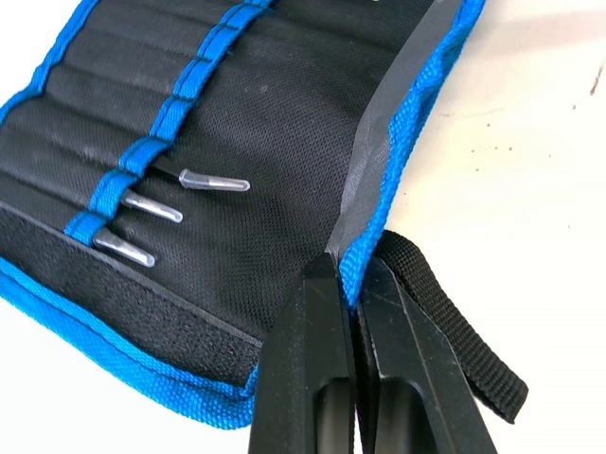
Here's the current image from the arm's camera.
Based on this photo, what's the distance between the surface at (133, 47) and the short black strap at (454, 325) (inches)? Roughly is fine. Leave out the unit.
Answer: 7
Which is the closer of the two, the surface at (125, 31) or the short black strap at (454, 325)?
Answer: short black strap at (454, 325)
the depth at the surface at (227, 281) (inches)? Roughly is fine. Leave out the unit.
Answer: 4
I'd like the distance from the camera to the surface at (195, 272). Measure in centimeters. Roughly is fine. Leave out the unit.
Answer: 11
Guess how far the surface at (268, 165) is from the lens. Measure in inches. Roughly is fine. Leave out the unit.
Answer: 5
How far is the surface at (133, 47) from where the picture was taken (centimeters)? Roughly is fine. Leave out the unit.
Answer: 16
